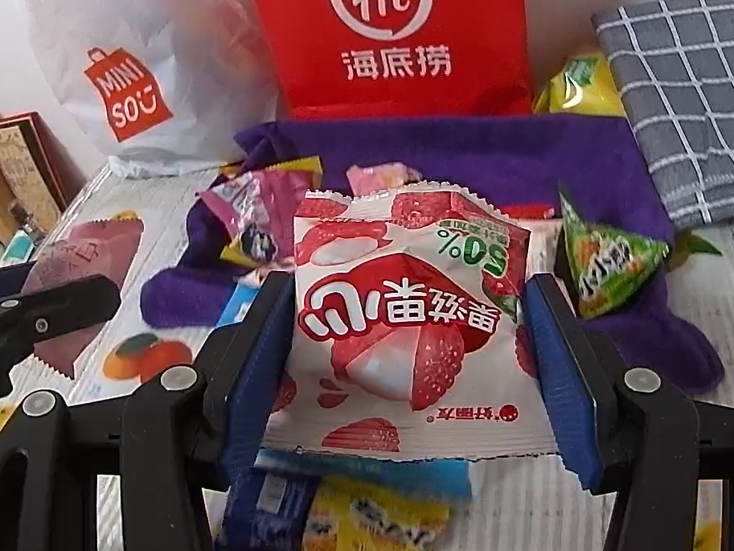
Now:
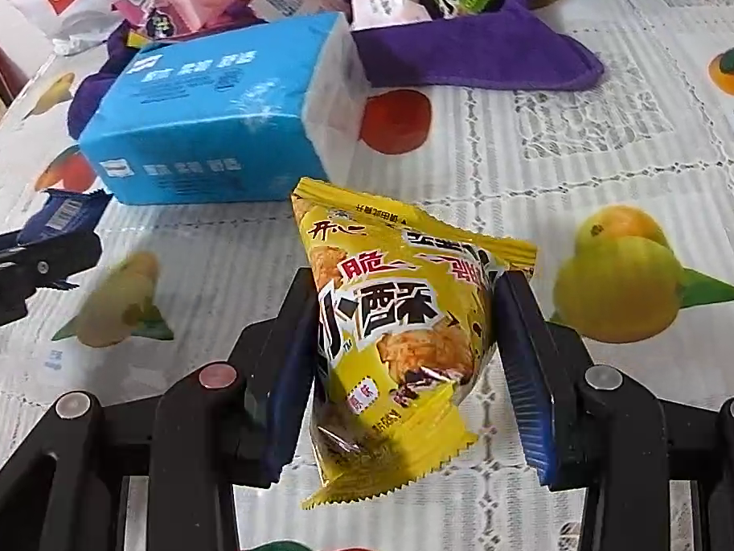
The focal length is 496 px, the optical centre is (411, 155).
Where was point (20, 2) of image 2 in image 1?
[75, 111]
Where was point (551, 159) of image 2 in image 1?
hidden
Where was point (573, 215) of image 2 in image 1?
hidden
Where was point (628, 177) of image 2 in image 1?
hidden
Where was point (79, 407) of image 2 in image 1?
on the gripper
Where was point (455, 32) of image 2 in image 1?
hidden
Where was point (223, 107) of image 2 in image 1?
hidden
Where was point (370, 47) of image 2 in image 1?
hidden
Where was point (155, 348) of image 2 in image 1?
out of view
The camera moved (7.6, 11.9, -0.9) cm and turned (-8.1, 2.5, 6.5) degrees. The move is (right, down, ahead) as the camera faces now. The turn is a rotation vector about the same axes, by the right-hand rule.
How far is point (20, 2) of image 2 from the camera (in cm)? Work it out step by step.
In image 1: (75, 111)
Lens distortion: too large to triangulate
Depth by eye ~ 44.5 cm
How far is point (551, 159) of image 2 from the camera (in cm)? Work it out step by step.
In image 1: hidden, so can't triangulate
Depth by eye ~ 23.1 cm
